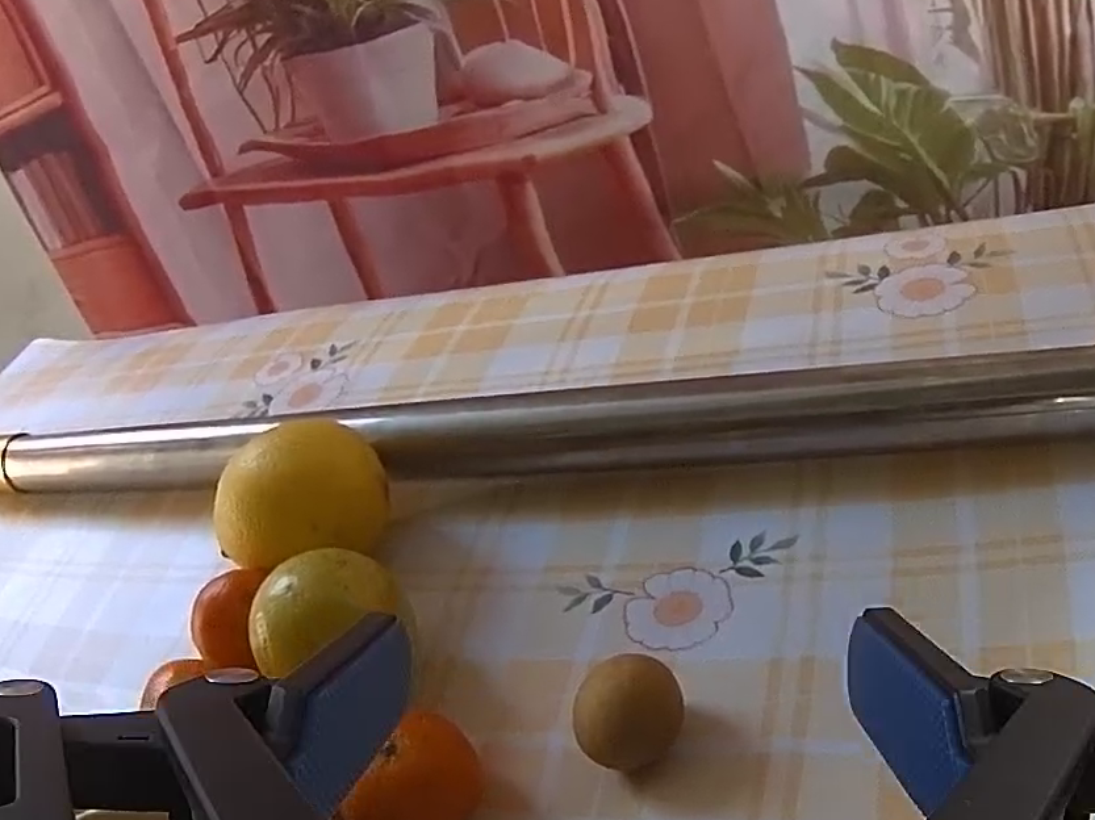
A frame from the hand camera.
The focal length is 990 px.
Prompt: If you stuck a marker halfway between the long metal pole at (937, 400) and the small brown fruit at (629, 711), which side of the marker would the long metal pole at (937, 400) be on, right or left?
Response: Right

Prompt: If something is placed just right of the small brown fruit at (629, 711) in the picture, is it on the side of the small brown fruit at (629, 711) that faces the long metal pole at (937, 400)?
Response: Yes

